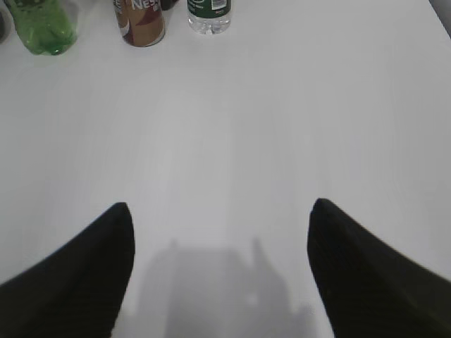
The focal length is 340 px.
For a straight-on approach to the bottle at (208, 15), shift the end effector 0.4 inches left and 2.2 inches up.
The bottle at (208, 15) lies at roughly 15.2 inches from the camera.
